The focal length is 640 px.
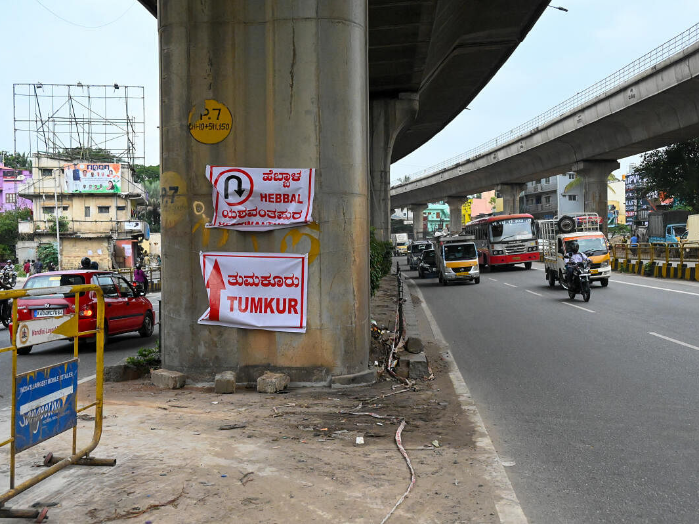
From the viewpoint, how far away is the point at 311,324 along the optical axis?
8414mm

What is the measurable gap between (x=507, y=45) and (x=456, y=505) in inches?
840

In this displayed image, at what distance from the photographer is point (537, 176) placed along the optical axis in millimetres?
53428

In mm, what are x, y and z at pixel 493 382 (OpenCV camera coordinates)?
(1999, 1681, 9008)

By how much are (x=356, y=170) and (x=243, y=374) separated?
311cm

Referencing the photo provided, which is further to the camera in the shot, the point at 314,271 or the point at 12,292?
the point at 314,271

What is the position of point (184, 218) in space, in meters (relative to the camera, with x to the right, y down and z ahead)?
(-2.23, -0.60, 8.69)

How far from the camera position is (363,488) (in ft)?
15.6

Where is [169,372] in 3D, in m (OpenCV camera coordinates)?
(-2.39, 1.48, 8.53)

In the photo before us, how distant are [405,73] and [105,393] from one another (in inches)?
811

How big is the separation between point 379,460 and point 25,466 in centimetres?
285

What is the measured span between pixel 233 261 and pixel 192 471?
154 inches

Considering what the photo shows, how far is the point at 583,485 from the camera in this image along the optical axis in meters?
4.87

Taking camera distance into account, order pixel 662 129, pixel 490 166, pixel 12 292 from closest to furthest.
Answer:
pixel 12 292
pixel 662 129
pixel 490 166

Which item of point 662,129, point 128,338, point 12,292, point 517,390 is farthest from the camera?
point 662,129

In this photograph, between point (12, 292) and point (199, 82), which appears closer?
point (12, 292)

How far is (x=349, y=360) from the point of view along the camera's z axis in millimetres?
8533

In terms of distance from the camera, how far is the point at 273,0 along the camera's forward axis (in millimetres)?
8459

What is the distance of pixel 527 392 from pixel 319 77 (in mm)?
4886

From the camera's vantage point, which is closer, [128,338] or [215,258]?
[215,258]

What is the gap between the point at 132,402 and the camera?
7554 mm

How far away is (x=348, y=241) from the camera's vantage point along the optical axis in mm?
8548

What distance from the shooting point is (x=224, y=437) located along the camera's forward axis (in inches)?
235
